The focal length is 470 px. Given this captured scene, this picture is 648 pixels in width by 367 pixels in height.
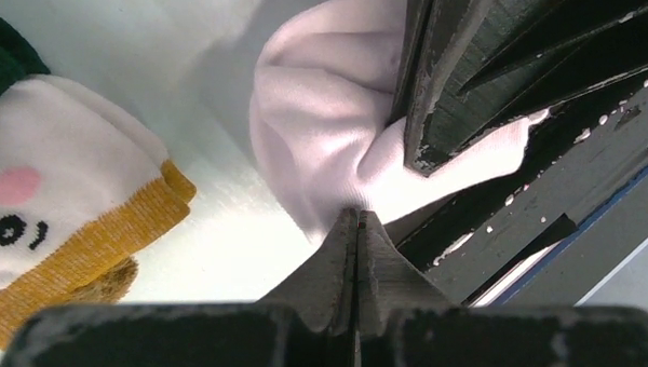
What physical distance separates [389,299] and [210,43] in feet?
0.333

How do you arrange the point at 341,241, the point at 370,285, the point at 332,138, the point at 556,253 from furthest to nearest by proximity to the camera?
the point at 556,253
the point at 332,138
the point at 341,241
the point at 370,285

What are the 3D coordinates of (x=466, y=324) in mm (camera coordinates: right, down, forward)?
(10, 10, 32)

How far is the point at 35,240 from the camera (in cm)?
12.9

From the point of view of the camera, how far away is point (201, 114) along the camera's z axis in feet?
0.501

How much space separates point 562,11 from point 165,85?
0.371 ft

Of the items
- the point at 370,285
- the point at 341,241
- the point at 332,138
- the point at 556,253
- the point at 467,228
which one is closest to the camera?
the point at 370,285

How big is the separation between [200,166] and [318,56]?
0.055 m

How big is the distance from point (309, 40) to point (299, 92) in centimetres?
1.9

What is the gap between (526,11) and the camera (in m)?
0.106

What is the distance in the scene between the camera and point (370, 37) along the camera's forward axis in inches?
5.73

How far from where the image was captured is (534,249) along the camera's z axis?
0.252 metres

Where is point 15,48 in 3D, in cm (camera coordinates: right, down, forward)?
(-7.6, -3.4, 12.0)

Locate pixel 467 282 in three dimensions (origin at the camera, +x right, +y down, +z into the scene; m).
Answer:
(0.076, 0.052, 0.242)

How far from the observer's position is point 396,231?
0.228m

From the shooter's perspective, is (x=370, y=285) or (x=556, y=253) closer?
(x=370, y=285)

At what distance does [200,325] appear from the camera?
0.112 ft

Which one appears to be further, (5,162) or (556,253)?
(556,253)

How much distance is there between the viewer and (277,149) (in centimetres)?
13.9

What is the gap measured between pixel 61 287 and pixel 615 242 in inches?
11.59

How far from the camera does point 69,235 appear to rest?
0.134 m

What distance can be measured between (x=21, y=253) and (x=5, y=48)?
0.171ft

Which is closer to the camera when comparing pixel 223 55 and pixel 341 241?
pixel 341 241
